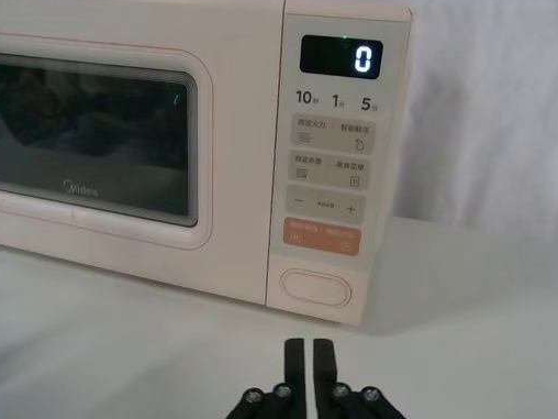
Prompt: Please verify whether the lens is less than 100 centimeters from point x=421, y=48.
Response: Yes.

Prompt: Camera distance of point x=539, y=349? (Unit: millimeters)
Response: Close to 361 millimeters.

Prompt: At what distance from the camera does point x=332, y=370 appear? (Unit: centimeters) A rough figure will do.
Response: Maybe 15 centimeters.

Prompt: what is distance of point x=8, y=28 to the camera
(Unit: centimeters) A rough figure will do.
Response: The depth is 33 centimeters.

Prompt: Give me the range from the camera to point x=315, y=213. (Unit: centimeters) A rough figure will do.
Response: I'd estimate 32 centimeters.

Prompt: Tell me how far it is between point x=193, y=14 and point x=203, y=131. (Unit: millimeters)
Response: My estimate is 81 millimeters.

